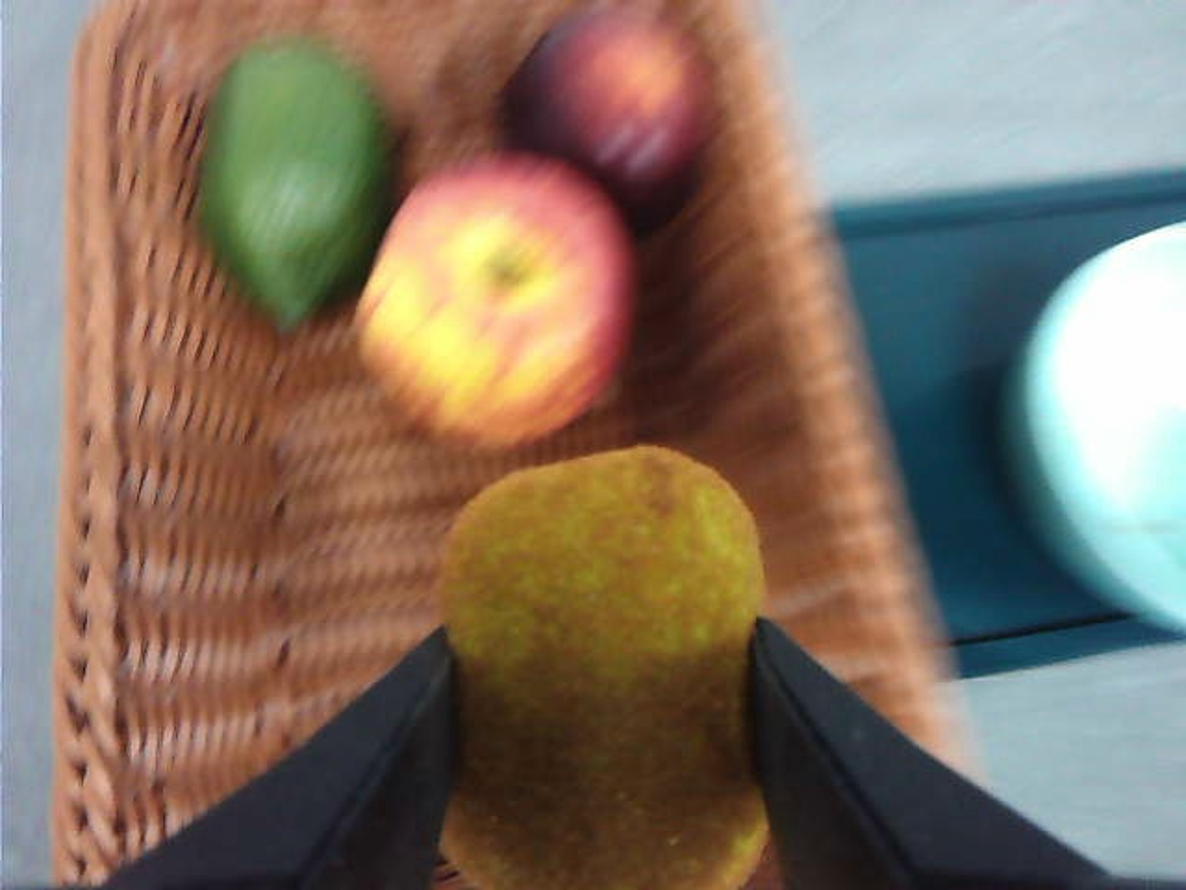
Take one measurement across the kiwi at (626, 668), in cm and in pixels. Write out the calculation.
Actual span ≈ 3.8 cm
Edge pixels: (459, 670), (746, 667)
Span in pixels = √((746 - 459)² + (670 - 667)²) = 287 px
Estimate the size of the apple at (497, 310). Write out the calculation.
Actual span ≈ 7.9 cm
Edge pixels: (451, 435), (555, 159)
Span in pixels = √((555 - 451)² + (435 - 159)²) = 295 px
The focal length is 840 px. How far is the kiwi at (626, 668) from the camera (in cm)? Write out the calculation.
Distance from the camera = focal length · actual span / span in pixels = 840 · 3.8 / 287 = 11.1 cm
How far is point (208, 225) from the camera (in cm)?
23.1
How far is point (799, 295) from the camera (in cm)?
22.8
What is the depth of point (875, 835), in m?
0.075
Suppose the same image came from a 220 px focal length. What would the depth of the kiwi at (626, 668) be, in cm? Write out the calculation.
Distance from the camera = focal length · actual span / span in pixels = 220 · 3.8 / 287 = 2.9 cm
